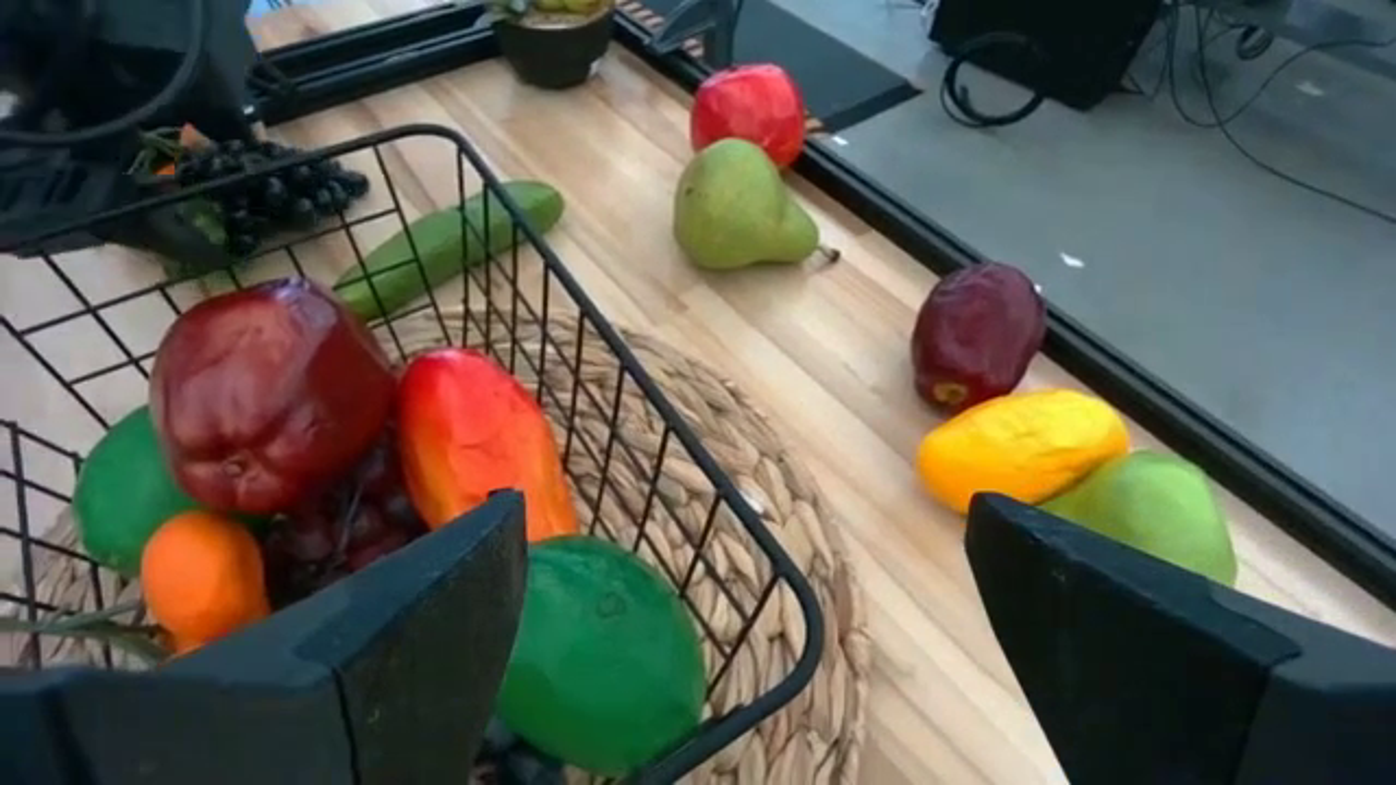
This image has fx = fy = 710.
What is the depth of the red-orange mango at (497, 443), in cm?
27.5
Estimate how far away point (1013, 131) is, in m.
2.079
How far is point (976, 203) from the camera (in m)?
1.864
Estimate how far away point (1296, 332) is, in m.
1.646
